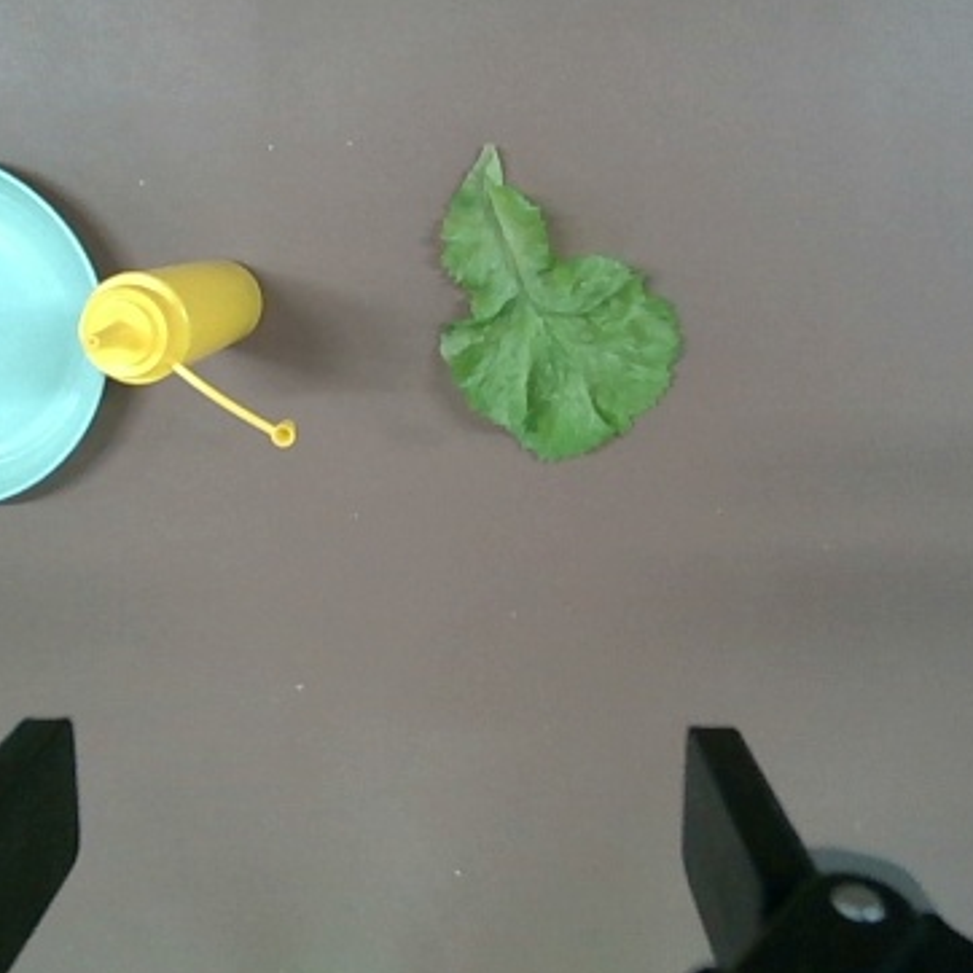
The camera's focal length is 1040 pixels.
If the picture were rotated 90 degrees to the right, would the leaf sit below or above the yellow squeeze bottle seen at column 149, row 323?
Answer:
below
With x increasing to the right across the image, is the x-coordinate of the leaf less than that of the yellow squeeze bottle seen at column 149, row 323?
Answer:
no
